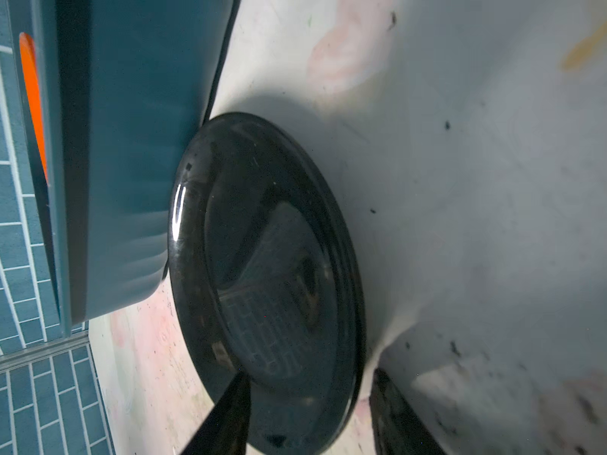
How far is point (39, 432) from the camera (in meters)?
0.64

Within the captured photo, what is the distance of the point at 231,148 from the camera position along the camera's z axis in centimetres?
11.3

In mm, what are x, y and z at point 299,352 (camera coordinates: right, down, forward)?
(-2, 49, 106)

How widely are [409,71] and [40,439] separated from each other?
1042 mm

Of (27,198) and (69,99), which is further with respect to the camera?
(27,198)

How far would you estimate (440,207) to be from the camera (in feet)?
0.24

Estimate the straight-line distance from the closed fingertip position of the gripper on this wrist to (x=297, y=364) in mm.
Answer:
15

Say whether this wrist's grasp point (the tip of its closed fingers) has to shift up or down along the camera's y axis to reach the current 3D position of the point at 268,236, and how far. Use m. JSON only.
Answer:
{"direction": "up", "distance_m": 0.050}

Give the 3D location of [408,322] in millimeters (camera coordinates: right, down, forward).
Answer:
(35, 30, 84)

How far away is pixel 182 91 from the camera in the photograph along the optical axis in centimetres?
12.8

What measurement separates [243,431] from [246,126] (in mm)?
101

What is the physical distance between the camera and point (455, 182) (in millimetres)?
72

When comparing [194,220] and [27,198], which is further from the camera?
[27,198]

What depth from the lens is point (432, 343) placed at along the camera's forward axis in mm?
79

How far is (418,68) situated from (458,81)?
0.040 ft

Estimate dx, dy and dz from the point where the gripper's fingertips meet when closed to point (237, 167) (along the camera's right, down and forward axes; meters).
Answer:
(-0.029, -0.079, 0.022)

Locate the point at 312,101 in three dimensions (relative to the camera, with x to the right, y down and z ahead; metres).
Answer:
(0.004, -0.047, 0.103)

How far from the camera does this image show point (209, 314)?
15.2cm

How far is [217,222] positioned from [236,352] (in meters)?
0.07

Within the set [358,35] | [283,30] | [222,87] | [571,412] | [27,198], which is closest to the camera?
[571,412]

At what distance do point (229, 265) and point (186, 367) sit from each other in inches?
5.87

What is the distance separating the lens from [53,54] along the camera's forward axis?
0.09 meters

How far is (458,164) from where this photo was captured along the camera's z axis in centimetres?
7.1

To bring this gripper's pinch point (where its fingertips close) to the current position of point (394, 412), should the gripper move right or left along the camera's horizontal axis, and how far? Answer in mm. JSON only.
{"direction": "right", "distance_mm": 26}

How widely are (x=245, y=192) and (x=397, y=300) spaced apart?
2.96 inches

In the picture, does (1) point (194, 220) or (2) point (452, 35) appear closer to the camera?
(2) point (452, 35)

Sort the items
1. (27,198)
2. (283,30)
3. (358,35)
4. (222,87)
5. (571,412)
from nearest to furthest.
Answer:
(571,412) < (358,35) < (283,30) < (222,87) < (27,198)
